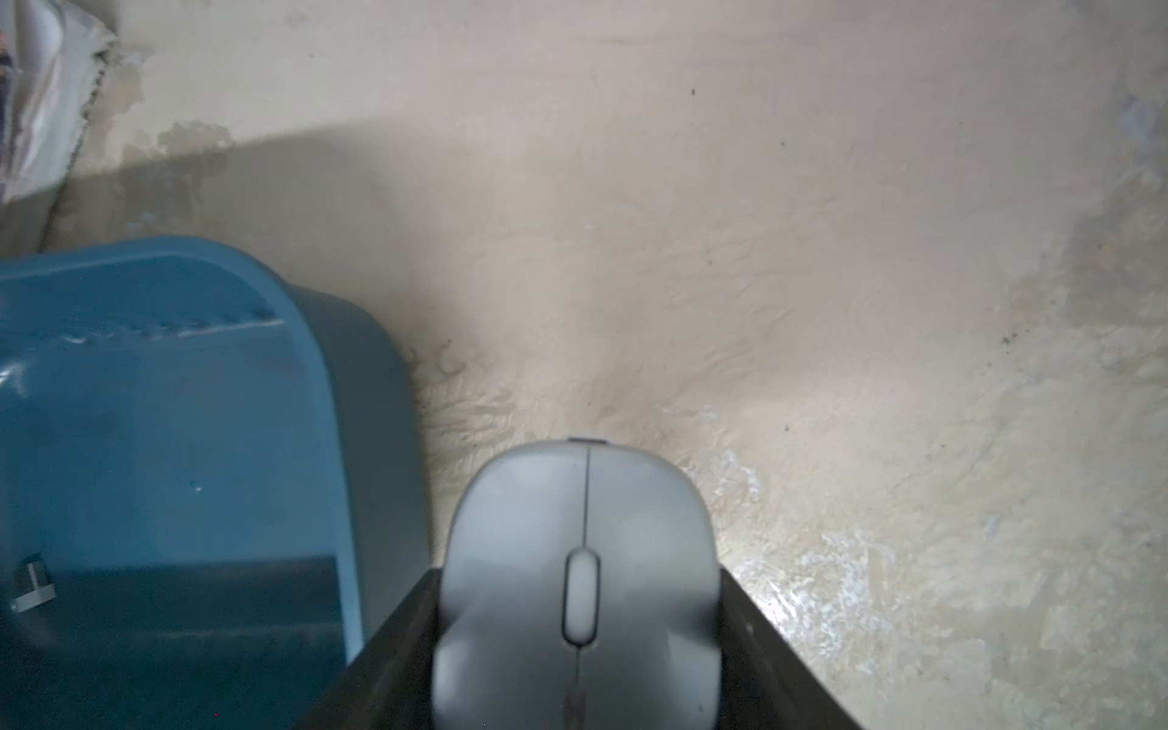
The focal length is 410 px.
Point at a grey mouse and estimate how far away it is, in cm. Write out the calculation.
Pixel: (578, 594)
Endpoints: (440, 585), (719, 585)
Apparent size = 719 − 440 = 279 px
Physical size ≈ 5.2 cm
Depth = focal length × physical size / apparent size = 410 × 5.2 / 279 = 7.6 cm
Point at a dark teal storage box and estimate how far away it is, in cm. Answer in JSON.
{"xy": [213, 490], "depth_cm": 18.9}
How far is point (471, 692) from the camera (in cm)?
7.2
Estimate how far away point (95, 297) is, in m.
0.145
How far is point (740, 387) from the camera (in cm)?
16.3
